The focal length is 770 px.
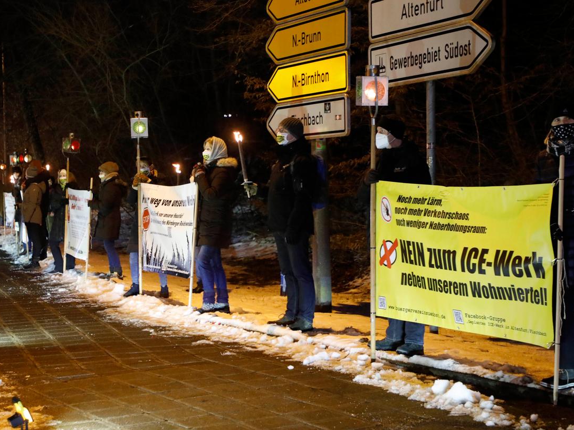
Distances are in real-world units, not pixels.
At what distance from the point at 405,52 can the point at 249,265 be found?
43.8 ft

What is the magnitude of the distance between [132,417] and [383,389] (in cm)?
197

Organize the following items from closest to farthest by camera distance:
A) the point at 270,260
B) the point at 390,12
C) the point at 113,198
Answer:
the point at 390,12 → the point at 113,198 → the point at 270,260

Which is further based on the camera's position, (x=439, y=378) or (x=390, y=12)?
(x=390, y=12)

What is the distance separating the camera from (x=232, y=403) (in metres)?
5.68

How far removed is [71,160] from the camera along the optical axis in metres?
30.7

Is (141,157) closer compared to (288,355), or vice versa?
(288,355)

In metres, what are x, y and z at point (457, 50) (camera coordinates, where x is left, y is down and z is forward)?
(-1.64, -1.58, 7.48)

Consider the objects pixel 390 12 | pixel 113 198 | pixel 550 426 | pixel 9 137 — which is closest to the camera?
pixel 550 426

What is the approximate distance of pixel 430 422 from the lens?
16.9ft

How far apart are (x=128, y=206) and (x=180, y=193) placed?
17253mm

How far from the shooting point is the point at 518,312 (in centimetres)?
583

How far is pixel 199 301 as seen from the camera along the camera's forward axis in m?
10.9

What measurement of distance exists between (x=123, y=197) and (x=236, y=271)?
22.6 ft

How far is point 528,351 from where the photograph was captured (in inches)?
309

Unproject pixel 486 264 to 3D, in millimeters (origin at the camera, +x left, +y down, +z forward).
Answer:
(-1535, 384, 6002)

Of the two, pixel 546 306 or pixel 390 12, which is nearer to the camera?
pixel 546 306

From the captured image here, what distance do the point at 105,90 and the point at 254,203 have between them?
863 centimetres

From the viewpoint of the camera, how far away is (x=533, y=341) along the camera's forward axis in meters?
5.74

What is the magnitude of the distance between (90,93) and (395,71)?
1872 centimetres

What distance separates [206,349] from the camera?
25.1 ft

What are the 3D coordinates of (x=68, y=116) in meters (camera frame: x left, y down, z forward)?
(7.67, -3.47, 26.83)

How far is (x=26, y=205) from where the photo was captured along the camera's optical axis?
15248mm
